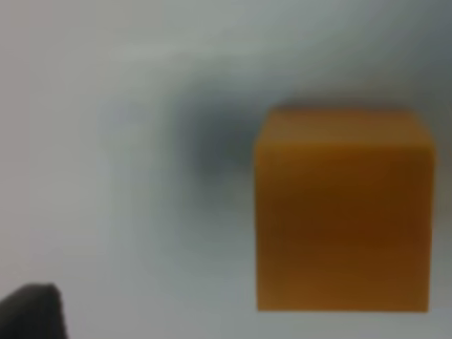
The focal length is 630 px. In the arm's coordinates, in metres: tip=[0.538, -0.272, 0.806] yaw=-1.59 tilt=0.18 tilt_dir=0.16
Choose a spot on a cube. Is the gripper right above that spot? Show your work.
Cube: at (343, 207)
Going straight down, the gripper lands at: (319, 269)
Offset right in the image ≈ 0.005 m
Offset up in the image ≈ 0.014 m
Image right, in the arm's axes = (cos(yaw), sin(yaw)) = (cos(-1.59), sin(-1.59)) = (-0.019, -1.000)
Image up, in the arm's axes = (-sin(yaw), cos(yaw)) = (1.000, -0.019)
Move = offset right × image right + offset up × image up = 0.005 × (-0.019, -1.000) + 0.014 × (1.000, -0.019) = (0.014, -0.005) m
Target = tip + move = (0.538, -0.272) + (0.014, -0.005) = (0.552, -0.277) m
Distance to move = √(0.014² + (-0.005)²) = 0.015 m
Lined up (within 0.02 m)? 0.015 < 0.02, so yes
